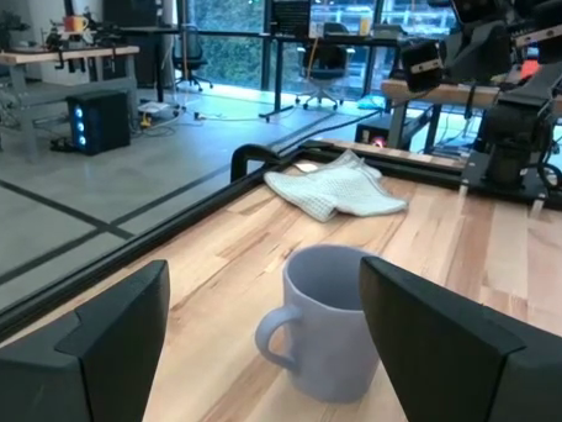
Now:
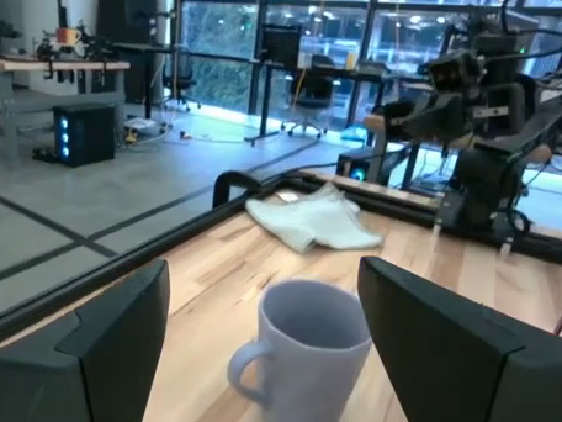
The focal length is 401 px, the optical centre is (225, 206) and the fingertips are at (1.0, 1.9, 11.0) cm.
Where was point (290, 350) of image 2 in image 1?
[318, 314]
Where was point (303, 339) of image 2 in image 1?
[330, 303]
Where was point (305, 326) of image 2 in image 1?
[332, 288]
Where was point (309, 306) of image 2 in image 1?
[336, 269]
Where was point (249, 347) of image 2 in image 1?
[276, 313]
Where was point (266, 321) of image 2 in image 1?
[292, 287]
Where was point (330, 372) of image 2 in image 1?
[359, 334]
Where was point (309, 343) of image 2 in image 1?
[337, 306]
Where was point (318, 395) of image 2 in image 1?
[347, 359]
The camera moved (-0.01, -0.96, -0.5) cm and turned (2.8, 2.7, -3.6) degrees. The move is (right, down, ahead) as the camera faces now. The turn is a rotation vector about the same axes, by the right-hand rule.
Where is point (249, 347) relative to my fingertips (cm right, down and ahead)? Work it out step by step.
Same point in image 1: (276, 313)
Lens distortion: small
With the camera's turn undone = (276, 313) rotated by (-2.8, -2.7, 3.6) degrees = (250, 336)
Shift in y = 336 - 347 = -11 px
Pixels from centre = 336 - 206 = 130 px
Depth = (focal length · move down - pixels from centre · move ahead) / shift = (401 · (-0.96) - 130 · (-0.5)) / (-11) = (-384.96 - (-65)) / (-11) = -319.96 / (-11) = 29.1 cm
Right of the camera = (x - centre x) · depth / focal length = (249 - 225) · 29.1 / 401 = 1.7 cm
Down from the camera = (y - centre y) · depth / focal length = (347 - 206) · 29.1 / 401 = 10.2 cm
From the fingertips = (right, down, depth) - fingertips = (1.7, 10.2, 29.1) - (1.0, 1.9, 11.0) = (0.7, 8.3, 18.1) cm
Would closing now pinch that exact spot? no
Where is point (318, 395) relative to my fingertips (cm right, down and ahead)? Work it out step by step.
Same point in image 1: (347, 359)
Lens distortion: small
With the camera's turn undone = (347, 359) rotated by (-2.8, -2.7, 3.6) degrees = (318, 387)
Shift in y = 387 - 395 = -8 px, too small to triangulate
Depth ≈ 28.7 cm
Right of the camera = (x - centre x) · depth / focal length = (318 - 225) · 28.7 / 401 = 6.7 cm
Down from the camera = (y - centre y) · depth / focal length = (395 - 206) · 28.7 / 401 = 13.5 cm
From the fingertips = (right, down, depth) - fingertips = (6.7, 13.5, 28.7) - (1.0, 1.9, 11.0) = (5.7, 11.6, 17.7) cm
Would closing now pinch that exact spot? no
